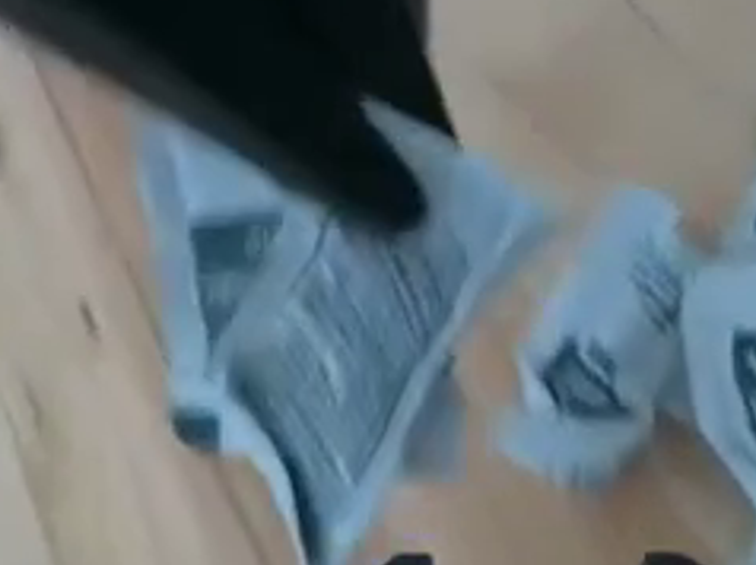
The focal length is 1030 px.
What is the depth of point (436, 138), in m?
0.090
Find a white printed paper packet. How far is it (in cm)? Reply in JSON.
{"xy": [319, 388], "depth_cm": 11.2}
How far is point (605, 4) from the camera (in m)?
0.183
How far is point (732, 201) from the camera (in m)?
0.163
